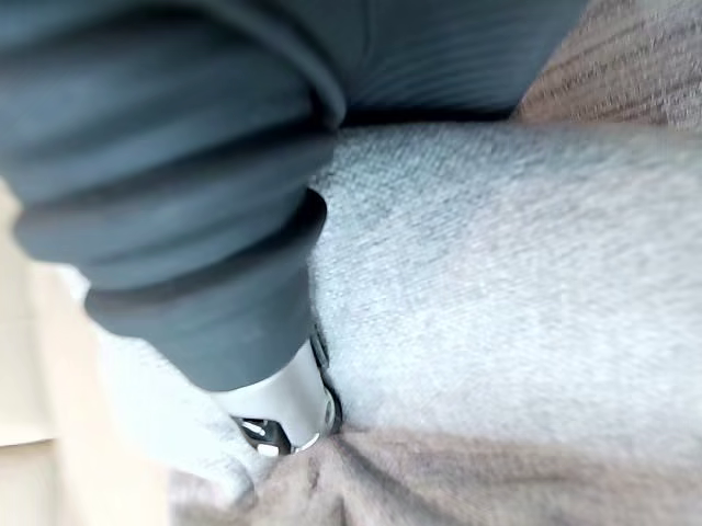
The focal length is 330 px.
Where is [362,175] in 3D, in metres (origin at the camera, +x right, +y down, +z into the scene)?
(0.004, -0.021, 0.071)

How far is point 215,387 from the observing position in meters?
0.06

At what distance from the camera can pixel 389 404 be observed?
8.7 centimetres

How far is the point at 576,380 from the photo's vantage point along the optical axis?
0.228 feet

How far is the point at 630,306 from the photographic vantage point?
6.4 cm

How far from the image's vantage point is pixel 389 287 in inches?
2.95

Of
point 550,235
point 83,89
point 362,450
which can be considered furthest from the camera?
point 362,450

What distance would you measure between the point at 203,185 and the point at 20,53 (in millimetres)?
31

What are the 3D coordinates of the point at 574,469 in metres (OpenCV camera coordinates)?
(0.053, 0.044, 0.076)

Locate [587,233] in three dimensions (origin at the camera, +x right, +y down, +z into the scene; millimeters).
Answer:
(48, -8, 65)

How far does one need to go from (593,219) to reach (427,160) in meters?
0.03

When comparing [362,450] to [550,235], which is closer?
[550,235]

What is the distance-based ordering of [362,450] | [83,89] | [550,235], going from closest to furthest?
[83,89], [550,235], [362,450]

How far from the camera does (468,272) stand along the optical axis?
71 mm

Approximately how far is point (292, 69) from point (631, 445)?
97 millimetres

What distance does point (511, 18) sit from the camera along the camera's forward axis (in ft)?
0.20

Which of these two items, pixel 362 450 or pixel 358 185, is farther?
pixel 362 450

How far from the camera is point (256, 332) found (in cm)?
5.7

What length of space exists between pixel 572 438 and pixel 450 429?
0.03 metres

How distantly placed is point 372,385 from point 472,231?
4.5 cm

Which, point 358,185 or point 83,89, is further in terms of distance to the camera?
point 358,185

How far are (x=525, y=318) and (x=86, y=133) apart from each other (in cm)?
8.3

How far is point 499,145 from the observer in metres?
0.07
